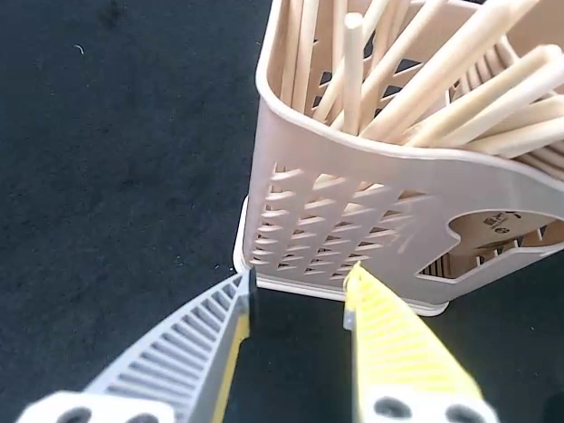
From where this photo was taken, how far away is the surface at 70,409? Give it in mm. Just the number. 70
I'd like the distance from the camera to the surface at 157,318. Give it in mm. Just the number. 233
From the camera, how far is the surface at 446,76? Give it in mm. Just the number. 118
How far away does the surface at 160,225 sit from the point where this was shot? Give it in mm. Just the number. 255
